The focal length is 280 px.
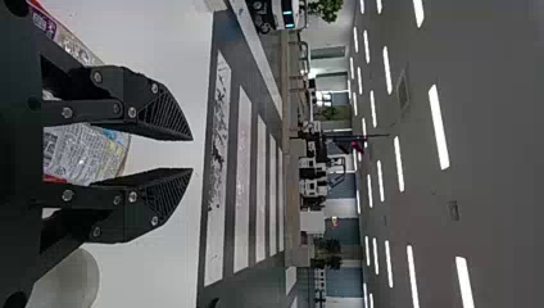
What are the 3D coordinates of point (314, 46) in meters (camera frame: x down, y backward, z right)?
(-4.788, -12.558, 1.742)

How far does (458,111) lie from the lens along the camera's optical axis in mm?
3461

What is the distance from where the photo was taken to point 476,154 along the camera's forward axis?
310.1 cm

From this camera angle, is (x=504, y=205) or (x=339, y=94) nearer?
(x=504, y=205)

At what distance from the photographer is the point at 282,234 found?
615.9 centimetres

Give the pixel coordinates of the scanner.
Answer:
(73, 275)

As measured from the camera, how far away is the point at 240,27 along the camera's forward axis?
12.229 ft

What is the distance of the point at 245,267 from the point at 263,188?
1464mm

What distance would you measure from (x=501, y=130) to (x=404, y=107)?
3041mm

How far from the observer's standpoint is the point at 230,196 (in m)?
3.018

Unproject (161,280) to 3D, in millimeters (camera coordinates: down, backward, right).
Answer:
(221, -479, -199)

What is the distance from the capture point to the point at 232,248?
9.935 feet

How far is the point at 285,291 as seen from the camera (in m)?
6.159

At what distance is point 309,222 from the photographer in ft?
28.500

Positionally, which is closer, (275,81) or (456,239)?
(456,239)

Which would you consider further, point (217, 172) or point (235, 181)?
point (235, 181)

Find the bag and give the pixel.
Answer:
(80, 150)

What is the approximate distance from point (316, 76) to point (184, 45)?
13216 mm

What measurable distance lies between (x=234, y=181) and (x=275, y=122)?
294.1cm
